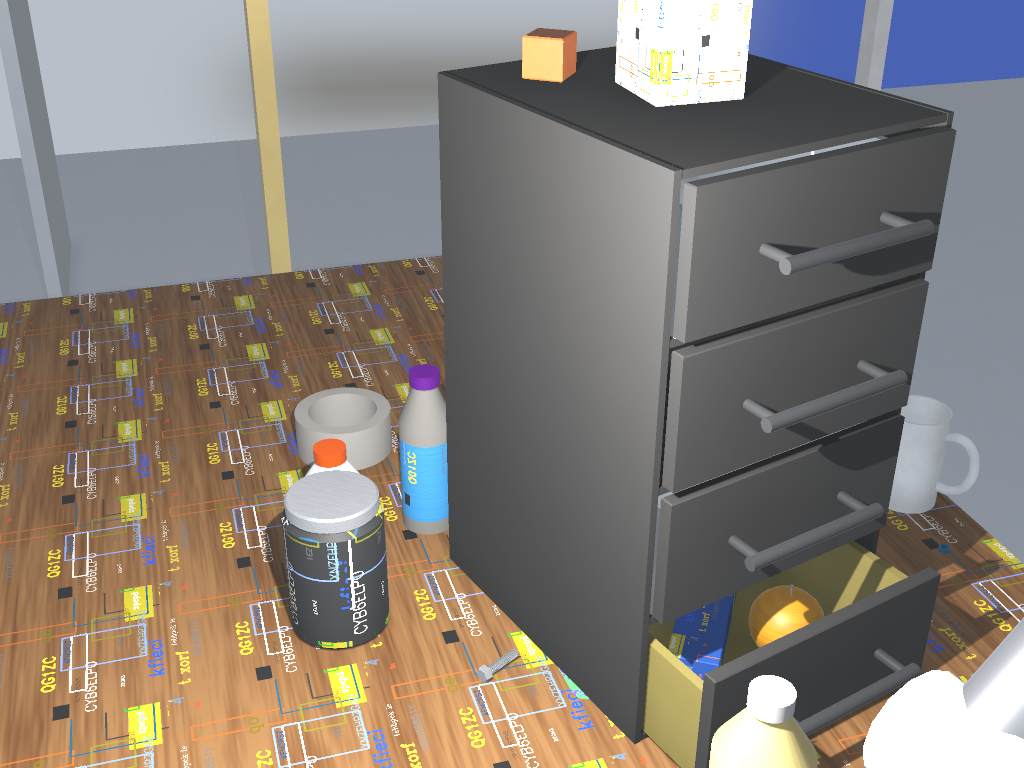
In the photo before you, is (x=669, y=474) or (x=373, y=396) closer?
(x=669, y=474)

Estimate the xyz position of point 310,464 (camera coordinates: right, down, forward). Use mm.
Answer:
(-221, 88, 1324)

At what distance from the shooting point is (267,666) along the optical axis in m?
1.04

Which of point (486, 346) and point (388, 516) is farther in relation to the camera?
point (388, 516)

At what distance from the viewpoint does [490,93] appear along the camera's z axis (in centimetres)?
89.9

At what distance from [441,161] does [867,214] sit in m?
0.34

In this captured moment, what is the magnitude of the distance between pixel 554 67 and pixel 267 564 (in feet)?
1.81

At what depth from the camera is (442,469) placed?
1.18 meters

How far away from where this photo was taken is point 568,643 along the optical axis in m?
1.01

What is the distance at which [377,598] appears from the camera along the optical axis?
1050 mm

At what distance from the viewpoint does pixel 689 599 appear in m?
0.90

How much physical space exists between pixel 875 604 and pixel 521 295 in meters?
0.36

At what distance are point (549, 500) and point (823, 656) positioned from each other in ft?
0.80

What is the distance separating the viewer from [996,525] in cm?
277.6

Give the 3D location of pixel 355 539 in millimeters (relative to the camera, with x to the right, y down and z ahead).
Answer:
(-130, 129, 1004)

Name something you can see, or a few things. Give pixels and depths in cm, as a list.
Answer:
- jar [336,559]: 100.6 cm
- cube [549,54]: 92.3 cm

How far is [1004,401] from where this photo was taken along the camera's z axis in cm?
330.1

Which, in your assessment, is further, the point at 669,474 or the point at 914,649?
the point at 914,649
